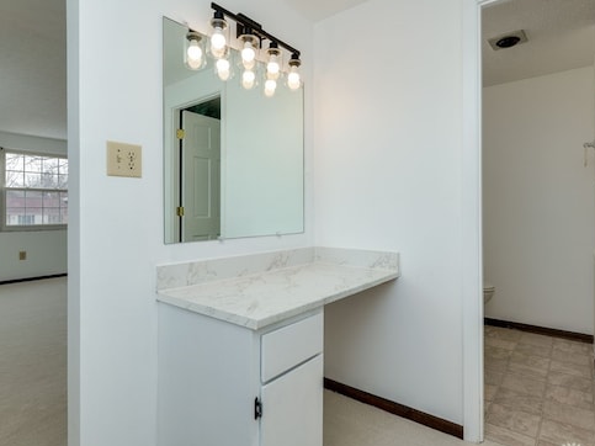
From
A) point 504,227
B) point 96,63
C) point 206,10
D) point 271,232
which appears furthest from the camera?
point 504,227

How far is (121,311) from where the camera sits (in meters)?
1.35

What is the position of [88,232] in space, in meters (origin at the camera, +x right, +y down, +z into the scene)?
(-0.71, 0.03, 1.24)

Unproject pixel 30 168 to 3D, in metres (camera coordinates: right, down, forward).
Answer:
(-4.04, -0.83, 5.48)

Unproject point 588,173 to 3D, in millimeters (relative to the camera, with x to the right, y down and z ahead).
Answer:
(2310, -400, 2913)

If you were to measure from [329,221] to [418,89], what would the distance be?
88 centimetres

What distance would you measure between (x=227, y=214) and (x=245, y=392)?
87 centimetres

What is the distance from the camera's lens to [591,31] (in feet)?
7.58

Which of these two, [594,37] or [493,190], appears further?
[493,190]

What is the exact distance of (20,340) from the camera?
2.97m

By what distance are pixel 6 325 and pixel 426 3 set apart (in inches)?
164

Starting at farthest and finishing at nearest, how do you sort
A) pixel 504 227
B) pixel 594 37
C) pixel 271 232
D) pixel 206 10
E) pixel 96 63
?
pixel 504 227 > pixel 594 37 > pixel 271 232 > pixel 206 10 > pixel 96 63

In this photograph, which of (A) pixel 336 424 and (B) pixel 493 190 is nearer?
(A) pixel 336 424

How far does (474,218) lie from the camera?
167cm

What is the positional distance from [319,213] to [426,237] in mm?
678

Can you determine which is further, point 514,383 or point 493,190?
point 493,190

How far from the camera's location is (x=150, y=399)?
145 cm

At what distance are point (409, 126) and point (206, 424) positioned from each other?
5.26 ft

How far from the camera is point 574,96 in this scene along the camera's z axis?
2946 millimetres

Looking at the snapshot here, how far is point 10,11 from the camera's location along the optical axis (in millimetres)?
2164

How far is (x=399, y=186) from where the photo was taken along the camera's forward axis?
6.31ft

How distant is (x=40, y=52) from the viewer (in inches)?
109

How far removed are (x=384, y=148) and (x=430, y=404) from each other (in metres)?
1.32
